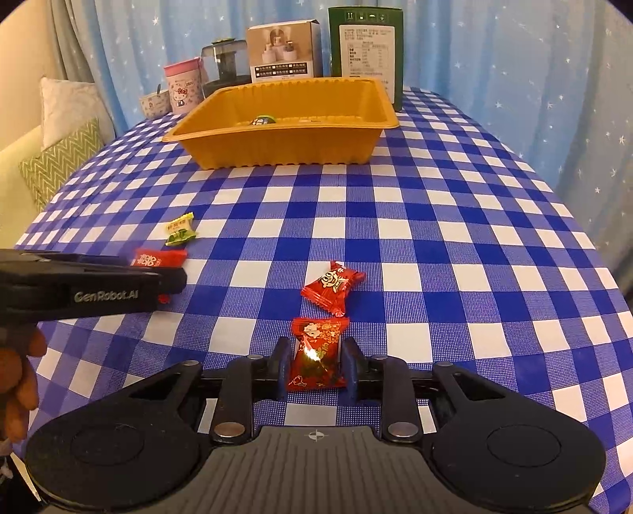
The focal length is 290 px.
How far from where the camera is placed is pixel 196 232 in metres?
0.261

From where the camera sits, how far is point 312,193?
29.2 centimetres

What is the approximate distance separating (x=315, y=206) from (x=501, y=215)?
190 millimetres

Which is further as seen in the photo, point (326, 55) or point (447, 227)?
point (326, 55)

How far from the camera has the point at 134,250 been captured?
0.827 ft

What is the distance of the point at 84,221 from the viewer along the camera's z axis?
304 mm

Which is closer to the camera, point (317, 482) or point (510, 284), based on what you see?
point (317, 482)

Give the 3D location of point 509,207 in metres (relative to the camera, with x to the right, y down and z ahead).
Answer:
(0.209, -0.071, 0.264)

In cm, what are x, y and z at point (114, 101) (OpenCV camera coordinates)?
(-95.3, -81.1, 97.4)

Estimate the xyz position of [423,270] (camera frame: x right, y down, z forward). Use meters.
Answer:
(0.081, -0.002, 0.212)

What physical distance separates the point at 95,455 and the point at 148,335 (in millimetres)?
166

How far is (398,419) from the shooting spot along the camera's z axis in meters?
0.060

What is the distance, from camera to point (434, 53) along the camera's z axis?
58.9cm

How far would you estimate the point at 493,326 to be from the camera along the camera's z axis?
17.3 centimetres

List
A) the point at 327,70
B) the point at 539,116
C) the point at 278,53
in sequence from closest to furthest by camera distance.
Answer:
the point at 278,53
the point at 327,70
the point at 539,116

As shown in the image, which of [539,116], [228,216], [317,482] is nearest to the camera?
[317,482]

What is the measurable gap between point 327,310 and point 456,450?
14.4cm

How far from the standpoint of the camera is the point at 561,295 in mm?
181

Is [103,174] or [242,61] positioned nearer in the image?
[103,174]

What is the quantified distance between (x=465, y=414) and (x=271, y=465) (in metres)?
0.045

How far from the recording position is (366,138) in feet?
0.962

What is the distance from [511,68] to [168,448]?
3.074 feet

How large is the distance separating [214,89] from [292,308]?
61.3 cm
